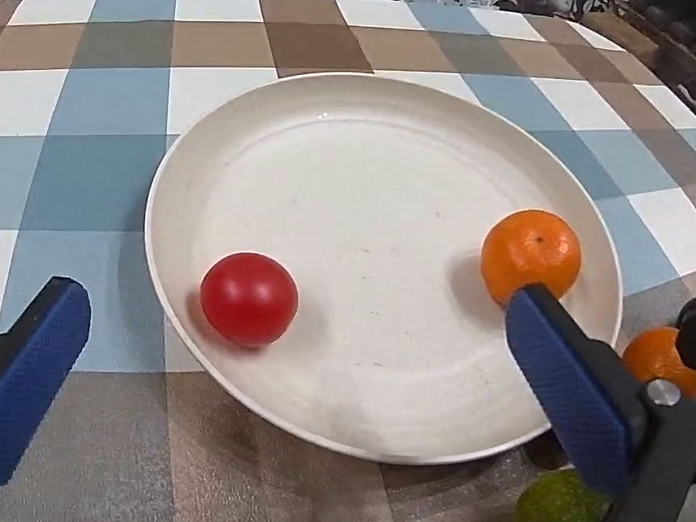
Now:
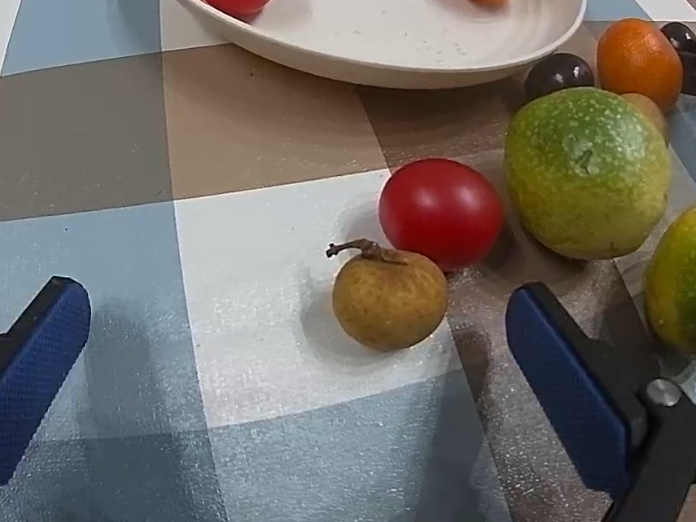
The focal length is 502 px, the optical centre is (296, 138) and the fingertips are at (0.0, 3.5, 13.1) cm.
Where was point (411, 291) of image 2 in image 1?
out of view
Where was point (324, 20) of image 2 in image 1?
[343, 346]
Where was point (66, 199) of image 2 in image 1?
out of view
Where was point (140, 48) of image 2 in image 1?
[142, 363]
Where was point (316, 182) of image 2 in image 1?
out of view
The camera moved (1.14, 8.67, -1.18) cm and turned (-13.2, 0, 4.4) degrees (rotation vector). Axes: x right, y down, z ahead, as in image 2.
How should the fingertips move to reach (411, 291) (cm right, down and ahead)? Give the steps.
Same point in image 1: out of view, so can't triangulate
Depth by eye ≈ 11.5 cm
Right of the camera ≈ 2.8 cm
Down from the camera ≈ 3.7 cm
Offset = (right, down, depth) - fingertips = (2.8, 3.7, 11.5) - (0.0, 3.5, 13.1) = (2.8, 0.2, -1.6) cm
Between the fingers? maybe
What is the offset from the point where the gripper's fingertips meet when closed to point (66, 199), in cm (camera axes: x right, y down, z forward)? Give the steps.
Same point in image 1: out of view, so can't triangulate
Depth by eye ≈ 15.3 cm
Right of the camera ≈ -7.6 cm
Down from the camera ≈ 2.0 cm
Offset = (right, down, depth) - fingertips = (-7.6, 2.0, 15.3) - (0.0, 3.5, 13.1) = (-7.6, -1.5, 2.2) cm
Between the fingers? no
